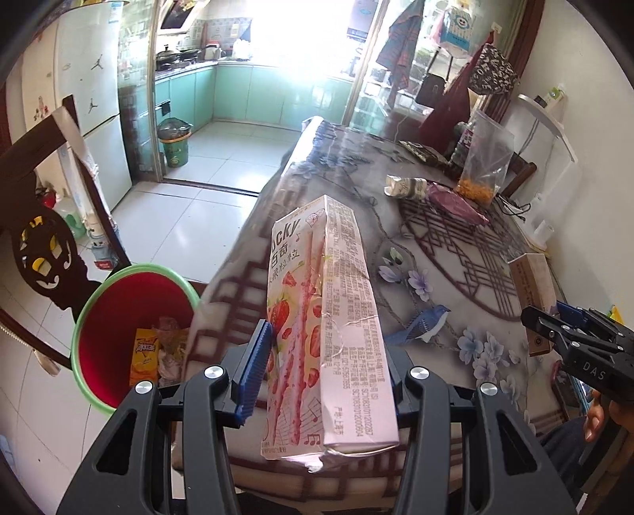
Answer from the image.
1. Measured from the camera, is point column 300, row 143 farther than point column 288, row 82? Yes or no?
no
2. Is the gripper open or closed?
The gripper's jaws are open, with one on each side of the box.
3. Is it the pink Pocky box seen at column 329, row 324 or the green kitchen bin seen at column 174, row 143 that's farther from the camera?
the green kitchen bin
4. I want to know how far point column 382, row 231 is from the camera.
38.5cm
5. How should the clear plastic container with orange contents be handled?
Gently, keeping it upright
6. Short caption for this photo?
Gripper at a snack box on a dining table
